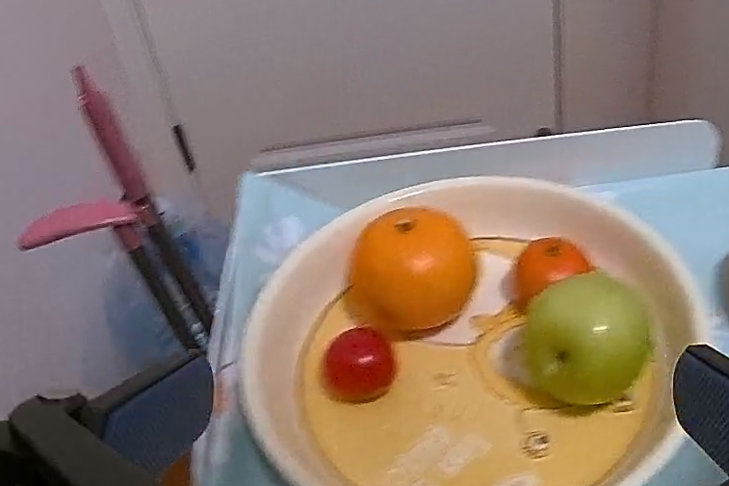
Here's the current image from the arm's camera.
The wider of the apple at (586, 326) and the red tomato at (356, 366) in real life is the apple.
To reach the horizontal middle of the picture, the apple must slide left.
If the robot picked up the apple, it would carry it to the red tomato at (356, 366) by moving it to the left in the frame.
